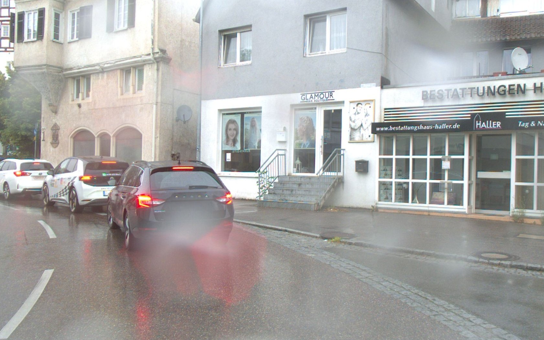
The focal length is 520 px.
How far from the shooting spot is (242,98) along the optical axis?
19.4 metres

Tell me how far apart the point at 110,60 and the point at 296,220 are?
1461 centimetres

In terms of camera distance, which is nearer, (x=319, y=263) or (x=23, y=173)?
(x=319, y=263)

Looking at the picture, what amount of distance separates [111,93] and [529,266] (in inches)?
814

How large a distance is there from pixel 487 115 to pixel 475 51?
1128 cm

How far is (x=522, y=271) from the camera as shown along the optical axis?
7.79m

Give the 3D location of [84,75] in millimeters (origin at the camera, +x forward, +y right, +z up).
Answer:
(25832, -9150, 4402)

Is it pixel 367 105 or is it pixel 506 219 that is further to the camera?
pixel 367 105

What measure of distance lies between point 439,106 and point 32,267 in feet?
38.4

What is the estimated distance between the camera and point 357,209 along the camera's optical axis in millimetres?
16126

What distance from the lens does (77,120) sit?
26228 mm

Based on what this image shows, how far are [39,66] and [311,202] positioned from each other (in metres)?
17.1

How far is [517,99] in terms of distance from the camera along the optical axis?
45.5 feet

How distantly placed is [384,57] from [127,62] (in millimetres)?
12270

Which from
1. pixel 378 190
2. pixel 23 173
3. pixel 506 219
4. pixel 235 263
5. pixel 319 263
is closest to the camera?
pixel 319 263

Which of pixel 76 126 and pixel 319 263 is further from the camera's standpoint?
pixel 76 126

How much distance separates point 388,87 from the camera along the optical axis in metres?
16.0

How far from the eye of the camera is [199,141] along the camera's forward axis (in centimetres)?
2012

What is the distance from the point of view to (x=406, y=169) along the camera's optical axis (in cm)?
1604

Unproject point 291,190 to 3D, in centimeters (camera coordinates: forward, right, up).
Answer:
(1660, 64, -62)

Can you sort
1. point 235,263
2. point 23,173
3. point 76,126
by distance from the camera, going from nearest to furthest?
1. point 235,263
2. point 23,173
3. point 76,126

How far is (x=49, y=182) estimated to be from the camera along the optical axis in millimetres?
16849

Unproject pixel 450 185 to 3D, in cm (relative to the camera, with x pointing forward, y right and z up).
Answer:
(1451, 501, -42)
